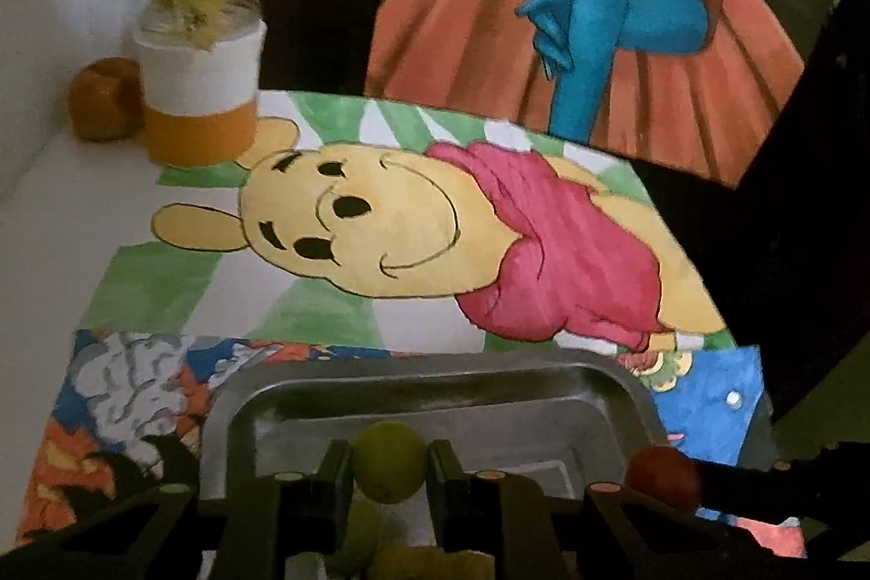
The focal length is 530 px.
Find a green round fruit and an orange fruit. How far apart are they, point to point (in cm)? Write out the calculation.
Green round fruit: pixel (393, 460), depth ≈ 14.7 cm
Orange fruit: pixel (104, 98), depth ≈ 30.9 cm
Gap in the image plane ≈ 28.5 cm
Depth gap = 30.9 - 14.7 = 16.2 cm
Straight-line distance = √(gap in the image plane² + depth gap²) = √(28.5² + 16.2²) = 32.8 cm
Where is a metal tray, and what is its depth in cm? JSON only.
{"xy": [434, 386], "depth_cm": 23.4}
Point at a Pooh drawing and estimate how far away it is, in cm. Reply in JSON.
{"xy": [427, 233], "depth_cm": 32.2}
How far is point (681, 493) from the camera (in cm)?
15.8
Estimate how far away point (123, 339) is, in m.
0.233
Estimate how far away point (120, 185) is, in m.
0.311
